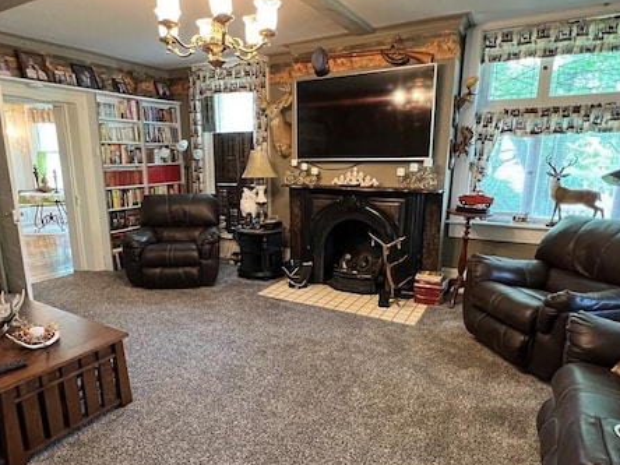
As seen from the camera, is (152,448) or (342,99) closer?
(152,448)

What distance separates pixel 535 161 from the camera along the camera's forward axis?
409 centimetres

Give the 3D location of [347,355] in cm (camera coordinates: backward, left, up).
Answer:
(-291, -25, -86)

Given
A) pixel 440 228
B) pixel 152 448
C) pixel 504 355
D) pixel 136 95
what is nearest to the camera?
pixel 152 448

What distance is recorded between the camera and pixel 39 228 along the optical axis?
723 centimetres

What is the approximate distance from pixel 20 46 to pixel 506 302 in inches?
196

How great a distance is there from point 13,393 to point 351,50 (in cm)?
406

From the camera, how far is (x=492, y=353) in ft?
9.70

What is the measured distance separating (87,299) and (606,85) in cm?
506

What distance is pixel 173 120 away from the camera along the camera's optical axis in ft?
19.1

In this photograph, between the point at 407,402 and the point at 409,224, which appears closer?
the point at 407,402

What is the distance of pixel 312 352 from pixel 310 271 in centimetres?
173

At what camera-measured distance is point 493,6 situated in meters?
3.57

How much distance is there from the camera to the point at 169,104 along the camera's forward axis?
5.70 m

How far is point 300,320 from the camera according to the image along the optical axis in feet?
11.6

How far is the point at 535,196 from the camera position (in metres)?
4.13

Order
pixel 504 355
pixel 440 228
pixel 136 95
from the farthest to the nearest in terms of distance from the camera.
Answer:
1. pixel 136 95
2. pixel 440 228
3. pixel 504 355

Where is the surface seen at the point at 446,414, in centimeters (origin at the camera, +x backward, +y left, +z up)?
(-224, -73, -98)

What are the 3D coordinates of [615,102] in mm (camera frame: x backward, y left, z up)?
(-3709, -2542, 1075)

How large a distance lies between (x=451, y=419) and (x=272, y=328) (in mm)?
1554

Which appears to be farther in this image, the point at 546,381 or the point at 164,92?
the point at 164,92

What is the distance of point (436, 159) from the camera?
4.18m

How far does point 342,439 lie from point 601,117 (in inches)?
138
